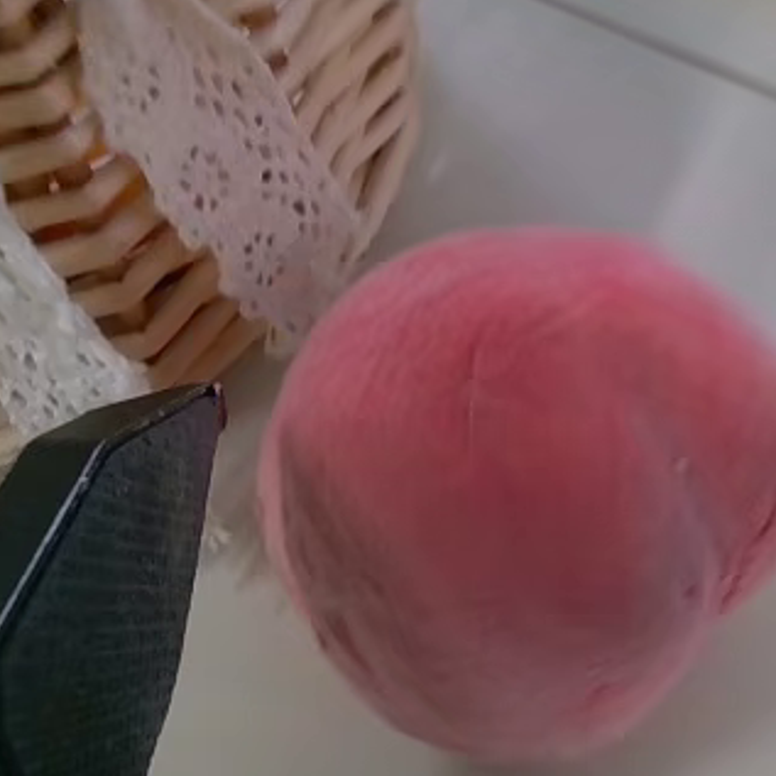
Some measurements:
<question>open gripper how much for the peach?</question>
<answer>64 mm</answer>
